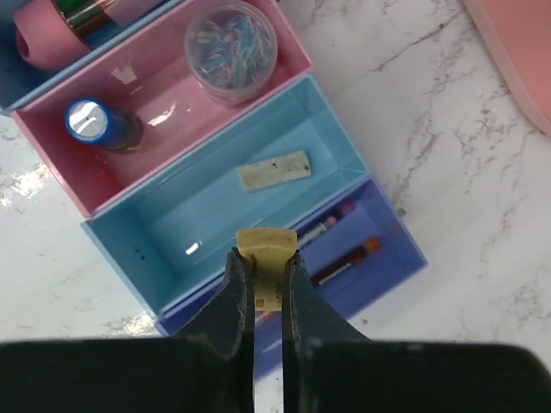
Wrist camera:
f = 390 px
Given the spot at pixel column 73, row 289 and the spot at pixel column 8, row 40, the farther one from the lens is the spot at pixel column 73, row 289.
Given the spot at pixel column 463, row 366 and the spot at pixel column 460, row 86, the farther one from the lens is the spot at pixel column 460, row 86.
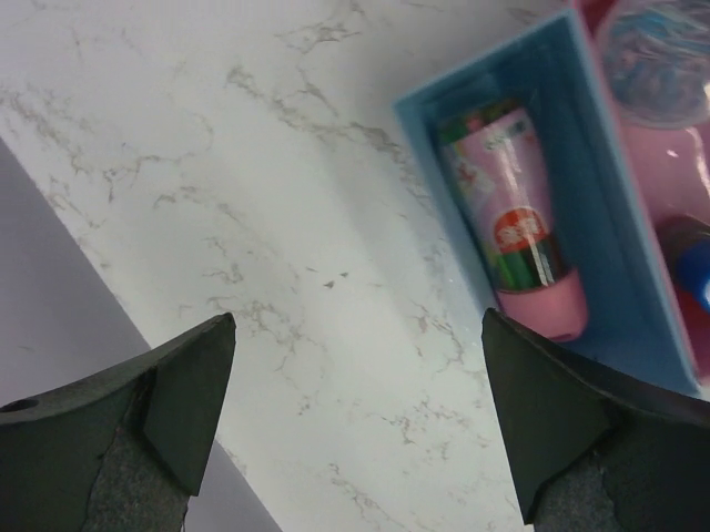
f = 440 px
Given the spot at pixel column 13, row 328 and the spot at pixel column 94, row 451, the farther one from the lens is the spot at pixel column 13, row 328.
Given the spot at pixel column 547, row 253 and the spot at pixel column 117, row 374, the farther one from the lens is the spot at pixel column 547, row 253.
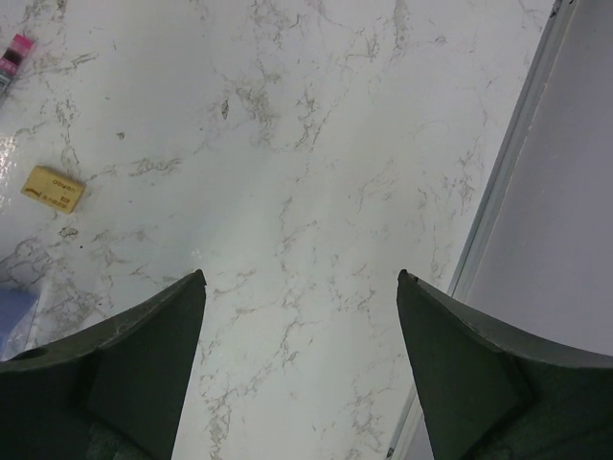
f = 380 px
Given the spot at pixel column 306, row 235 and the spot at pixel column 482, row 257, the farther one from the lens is the spot at pixel column 482, row 257.
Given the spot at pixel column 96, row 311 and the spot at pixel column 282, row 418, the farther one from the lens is the spot at pixel column 282, row 418.
